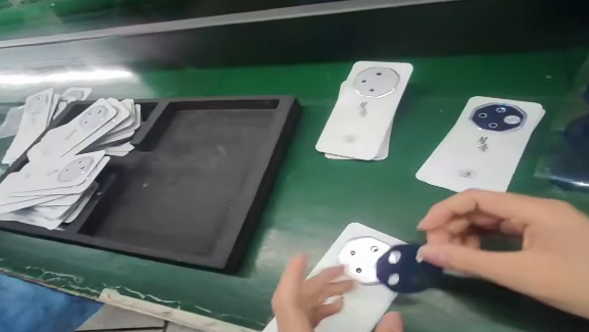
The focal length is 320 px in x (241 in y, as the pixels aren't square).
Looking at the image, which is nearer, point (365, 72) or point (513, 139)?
point (513, 139)

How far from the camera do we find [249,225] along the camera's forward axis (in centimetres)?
34.5

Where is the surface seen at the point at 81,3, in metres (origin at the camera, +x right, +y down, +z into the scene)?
(-0.731, -0.736, 1.134)

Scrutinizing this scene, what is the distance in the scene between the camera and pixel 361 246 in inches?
12.02

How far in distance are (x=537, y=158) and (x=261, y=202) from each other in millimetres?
292

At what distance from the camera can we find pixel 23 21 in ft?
4.35

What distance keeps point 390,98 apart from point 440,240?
0.792 feet

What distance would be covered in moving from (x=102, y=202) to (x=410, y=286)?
1.355ft

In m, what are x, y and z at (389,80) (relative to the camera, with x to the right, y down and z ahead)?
(0.115, -0.137, 0.397)

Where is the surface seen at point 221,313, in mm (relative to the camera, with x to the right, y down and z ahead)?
(-72, 190, 313)

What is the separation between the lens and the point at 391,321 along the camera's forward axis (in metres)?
0.20

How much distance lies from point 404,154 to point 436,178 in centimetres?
5.2

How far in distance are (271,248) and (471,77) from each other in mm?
442

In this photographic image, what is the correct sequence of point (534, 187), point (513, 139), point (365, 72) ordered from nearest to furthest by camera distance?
point (534, 187), point (513, 139), point (365, 72)

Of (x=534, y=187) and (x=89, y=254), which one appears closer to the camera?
(x=534, y=187)

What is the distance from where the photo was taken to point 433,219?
218 mm

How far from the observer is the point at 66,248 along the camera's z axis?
1.417 feet

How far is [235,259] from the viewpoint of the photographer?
1.056 feet

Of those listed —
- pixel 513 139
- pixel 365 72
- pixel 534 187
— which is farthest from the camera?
pixel 365 72

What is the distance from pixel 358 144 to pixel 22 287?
75.6cm

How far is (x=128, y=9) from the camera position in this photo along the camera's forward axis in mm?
1137

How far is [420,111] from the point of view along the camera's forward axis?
1.333 feet
